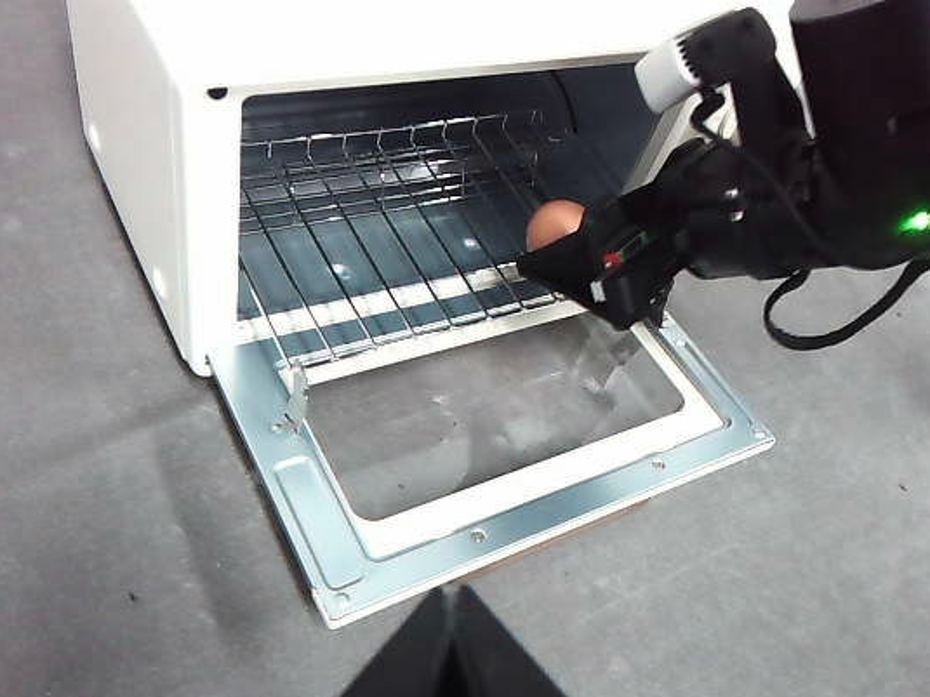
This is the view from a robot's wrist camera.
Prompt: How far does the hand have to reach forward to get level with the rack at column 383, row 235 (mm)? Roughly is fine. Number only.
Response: 430

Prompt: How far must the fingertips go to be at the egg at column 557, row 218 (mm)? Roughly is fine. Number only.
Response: 390

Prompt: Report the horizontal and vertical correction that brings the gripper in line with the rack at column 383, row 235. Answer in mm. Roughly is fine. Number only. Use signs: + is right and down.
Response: (-48, -1)

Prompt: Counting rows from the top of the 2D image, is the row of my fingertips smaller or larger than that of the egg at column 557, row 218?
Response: larger

